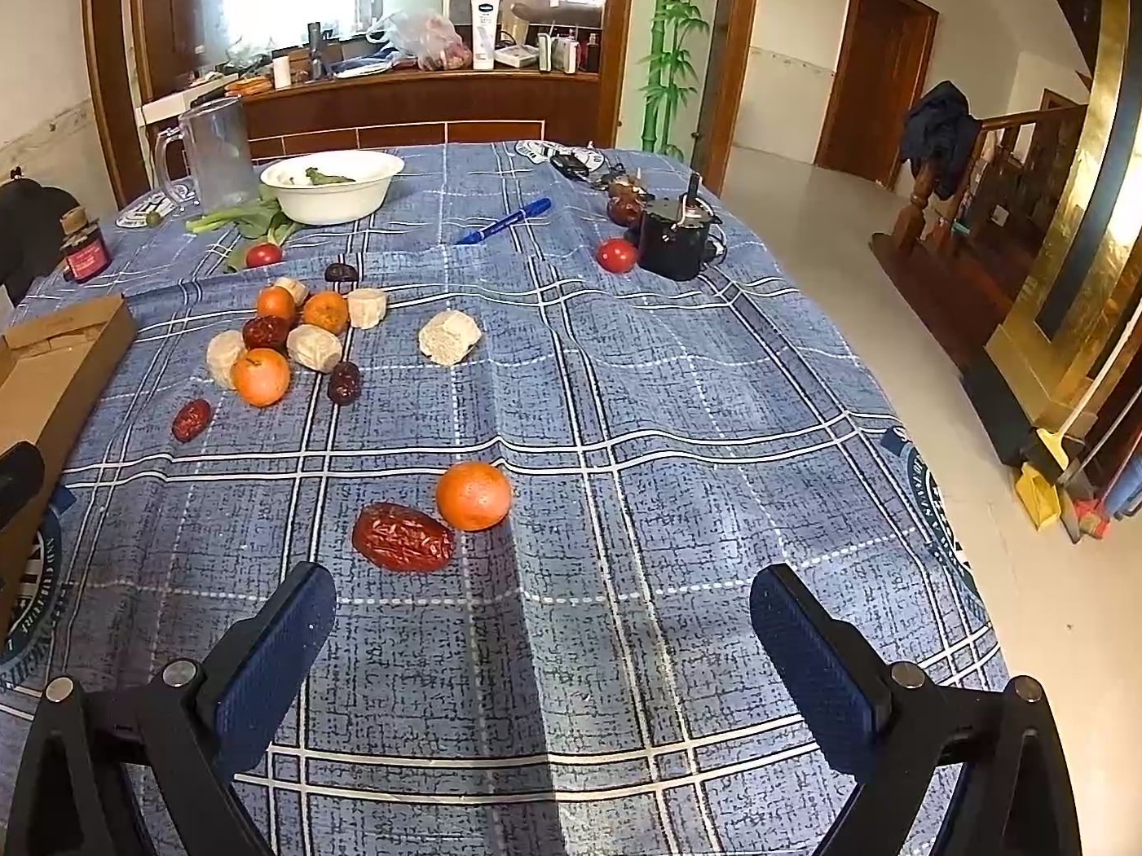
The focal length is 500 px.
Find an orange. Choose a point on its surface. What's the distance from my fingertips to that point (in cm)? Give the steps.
Where the fingertips would meet: pixel (546, 557), depth ≈ 12.9 cm
Orange: pixel (475, 496), depth ≈ 21.0 cm
Forward = object depth - fingertip depth = 21.0 - 12.9 = 8.1 cm
Right of the fingertips ≈ -3.0 cm
Down from the fingertips ≈ -0.4 cm
Distance = √(forward² + right² + down²) = √(8.1² + (-3.0)² + (-0.4)²) = 8.6 cm
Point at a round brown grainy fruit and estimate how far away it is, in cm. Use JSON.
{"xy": [266, 331], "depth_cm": 27.9}
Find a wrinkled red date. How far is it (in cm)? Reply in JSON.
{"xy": [398, 536], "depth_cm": 20.0}
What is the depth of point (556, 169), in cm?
56.4
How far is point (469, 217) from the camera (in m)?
0.466
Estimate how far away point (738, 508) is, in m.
0.232
